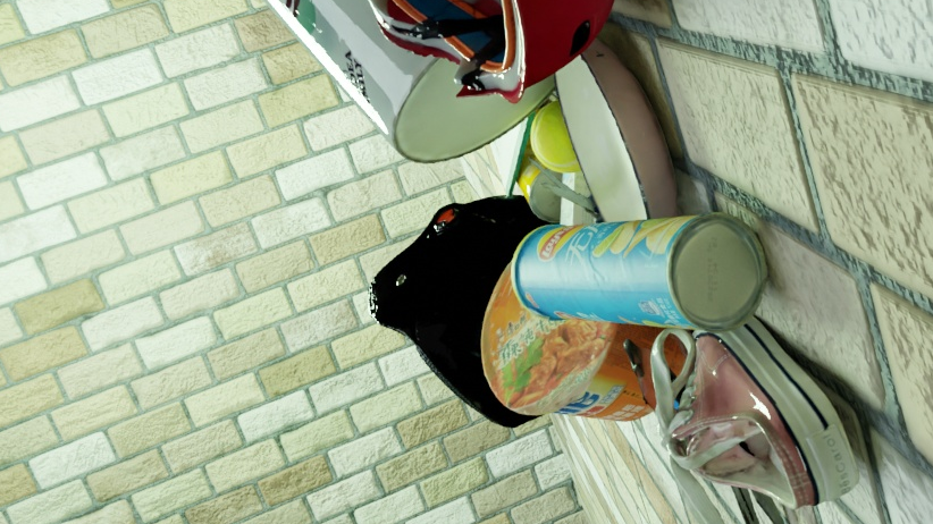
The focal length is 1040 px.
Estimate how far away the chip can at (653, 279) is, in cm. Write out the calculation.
Opposite edges: (510, 273), (766, 271)
Actual size across the line of sight ≈ 16.8 cm
Size in the image = √((766 − 510)² + (273 − 271)²) = 256 px
Distance = focal length × actual size ÷ size in the image = 1040 × 16.8 ÷ 256 = 68.2 cm
